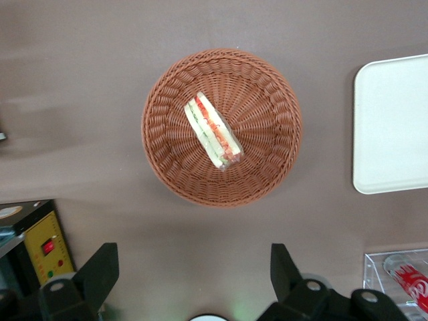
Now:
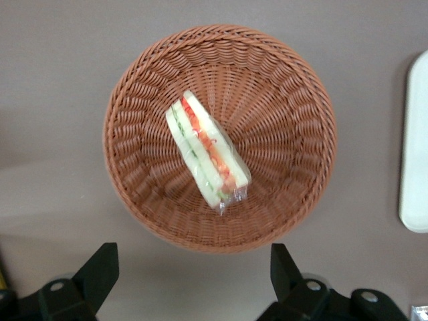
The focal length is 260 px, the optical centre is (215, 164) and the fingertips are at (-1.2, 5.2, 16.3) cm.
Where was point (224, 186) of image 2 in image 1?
[225, 154]
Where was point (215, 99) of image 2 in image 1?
[219, 98]
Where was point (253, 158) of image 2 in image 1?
[246, 140]
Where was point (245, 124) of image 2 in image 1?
[240, 115]
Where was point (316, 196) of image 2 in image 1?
[289, 166]
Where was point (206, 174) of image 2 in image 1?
[213, 147]
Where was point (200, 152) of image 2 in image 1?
[209, 133]
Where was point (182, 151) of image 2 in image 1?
[196, 132]
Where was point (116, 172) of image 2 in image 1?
[150, 148]
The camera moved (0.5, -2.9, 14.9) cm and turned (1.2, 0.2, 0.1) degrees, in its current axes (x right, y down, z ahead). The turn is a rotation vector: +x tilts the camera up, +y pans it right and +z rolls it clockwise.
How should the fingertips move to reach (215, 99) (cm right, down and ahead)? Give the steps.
Match in image 1: (219, 98)
Lens distortion: small
Corrected for the turn = (219, 98) rotated by (-1.2, -0.2, -0.1) degrees = (218, 104)
Parallax in y = 104 − 99 = 5 px, too small to triangulate
Estimated depth ≈ 34.6 cm
Right of the camera ≈ 0.0 cm
Down from the camera ≈ -8.5 cm
From the fingertips = (right, down, depth) − fingertips = (0.0, -8.5, 34.6) − (-1.2, 5.2, 16.3) = (1.2, -13.7, 18.3) cm
If I closed now, would that point be between the fingertips? no
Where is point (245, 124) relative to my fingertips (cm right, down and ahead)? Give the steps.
Match in image 1: (240, 115)
Lens distortion: small
Corrected for the turn = (240, 115) rotated by (-1.2, -0.2, -0.1) degrees = (239, 121)
Parallax in x = 239 − 245 = -6 px, too small to triangulate
Estimated depth ≈ 35.5 cm
Right of the camera = (x − centre x) × depth ÷ focal length = (245 − 215) × 35.5 ÷ 260 = 4.1 cm
Down from the camera = (y − centre y) × depth ÷ focal length = (124 − 164) × 35.5 ÷ 260 = -5.5 cm
From the fingertips = (right, down, depth) − fingertips = (4.1, -5.5, 35.5) − (-1.2, 5.2, 16.3) = (5.3, -10.7, 19.2) cm
If I closed now, would that point be between the fingertips? no
